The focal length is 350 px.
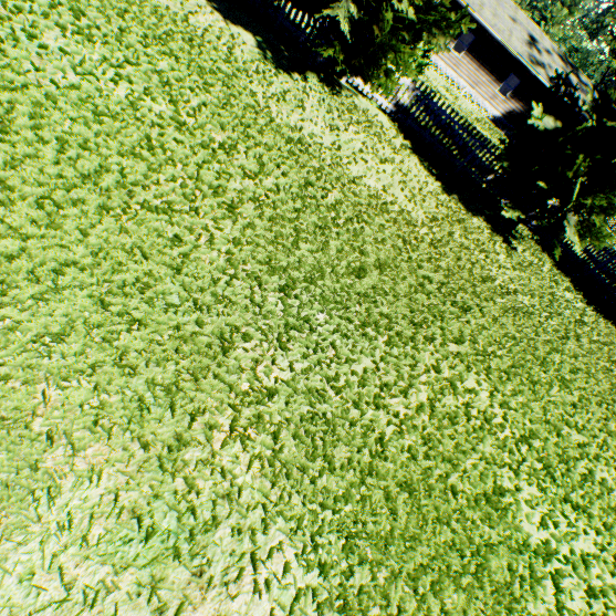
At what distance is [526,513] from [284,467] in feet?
10.7

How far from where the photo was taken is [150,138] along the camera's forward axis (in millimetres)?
4457

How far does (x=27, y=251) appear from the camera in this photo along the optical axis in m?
2.80

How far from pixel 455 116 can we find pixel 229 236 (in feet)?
34.3

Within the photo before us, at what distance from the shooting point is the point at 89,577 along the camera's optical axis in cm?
201

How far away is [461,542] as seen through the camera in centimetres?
339

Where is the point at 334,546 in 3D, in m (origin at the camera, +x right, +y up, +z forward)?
(0.21, -1.87, 2.76)

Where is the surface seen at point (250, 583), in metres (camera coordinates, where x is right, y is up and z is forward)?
(-0.39, -1.86, 2.38)

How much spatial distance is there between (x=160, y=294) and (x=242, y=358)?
961 millimetres

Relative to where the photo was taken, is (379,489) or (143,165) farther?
(143,165)

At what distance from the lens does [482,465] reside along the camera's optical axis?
431cm

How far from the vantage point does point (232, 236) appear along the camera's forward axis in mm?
4271

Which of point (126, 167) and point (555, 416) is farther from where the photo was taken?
point (555, 416)

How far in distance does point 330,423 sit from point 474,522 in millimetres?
1917

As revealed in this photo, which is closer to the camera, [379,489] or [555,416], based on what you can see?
[379,489]

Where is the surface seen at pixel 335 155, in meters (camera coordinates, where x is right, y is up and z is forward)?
(0.59, 3.20, 7.44)

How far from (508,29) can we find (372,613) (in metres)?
36.4

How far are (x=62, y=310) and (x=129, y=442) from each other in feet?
3.75

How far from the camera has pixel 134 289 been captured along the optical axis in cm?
313

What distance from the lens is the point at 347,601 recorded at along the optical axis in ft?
8.48

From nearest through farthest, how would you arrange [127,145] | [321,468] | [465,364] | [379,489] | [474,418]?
1. [321,468]
2. [379,489]
3. [127,145]
4. [474,418]
5. [465,364]

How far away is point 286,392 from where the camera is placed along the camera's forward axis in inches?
133

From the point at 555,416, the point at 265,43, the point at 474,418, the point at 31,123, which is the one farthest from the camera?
the point at 265,43
